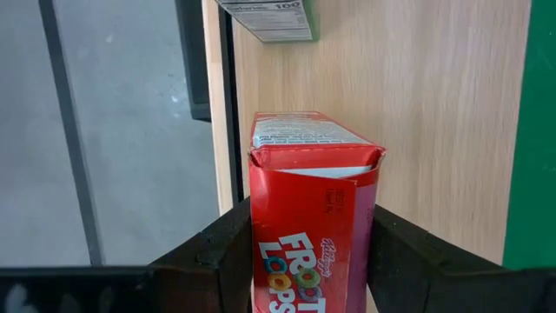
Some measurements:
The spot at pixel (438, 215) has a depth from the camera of 20.6 cm.
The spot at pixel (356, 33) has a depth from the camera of 19.2 cm.
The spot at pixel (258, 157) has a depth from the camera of 7.5 cm.
